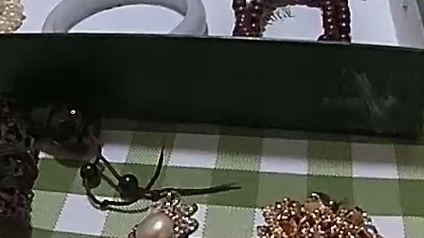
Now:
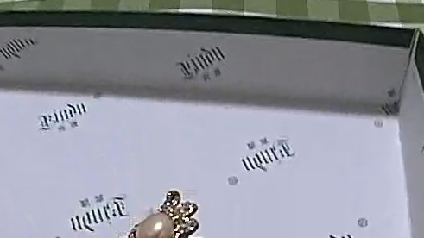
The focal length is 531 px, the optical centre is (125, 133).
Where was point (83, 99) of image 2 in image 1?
out of view
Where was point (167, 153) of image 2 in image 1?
out of view
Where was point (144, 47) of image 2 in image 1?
out of view
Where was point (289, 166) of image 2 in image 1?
out of view
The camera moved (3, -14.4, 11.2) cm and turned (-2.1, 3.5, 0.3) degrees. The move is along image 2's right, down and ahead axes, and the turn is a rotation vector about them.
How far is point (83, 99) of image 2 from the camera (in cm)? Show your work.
In image 1: out of view, so can't triangulate
Depth by eye ≈ 20.6 cm
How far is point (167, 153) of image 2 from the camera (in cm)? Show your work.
In image 1: out of view, so can't triangulate
Depth by eye ≈ 18.2 cm
